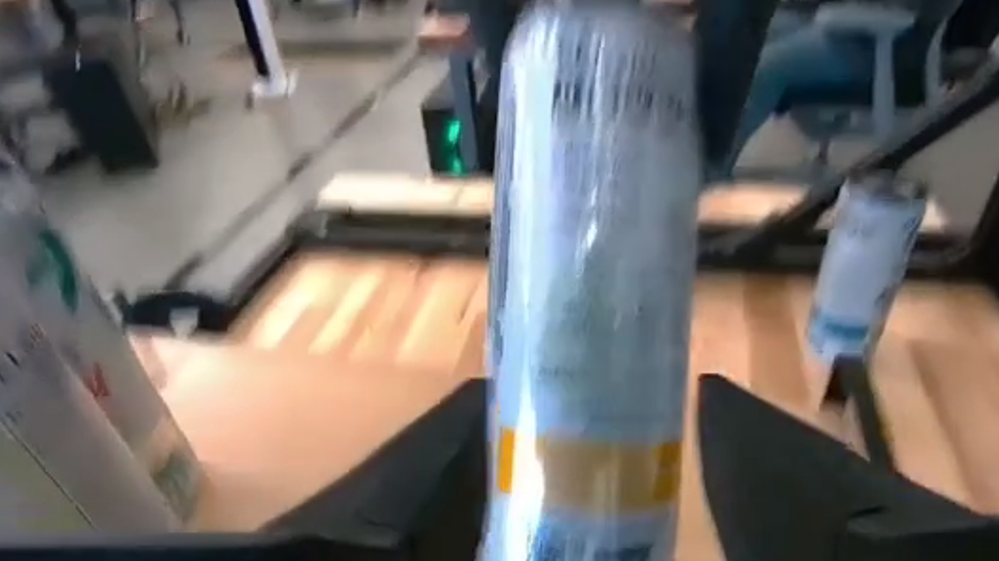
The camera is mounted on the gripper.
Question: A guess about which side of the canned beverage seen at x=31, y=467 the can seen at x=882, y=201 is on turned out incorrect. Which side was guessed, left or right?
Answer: Left.

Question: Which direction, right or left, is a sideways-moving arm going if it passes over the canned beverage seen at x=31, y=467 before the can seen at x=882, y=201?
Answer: Right.

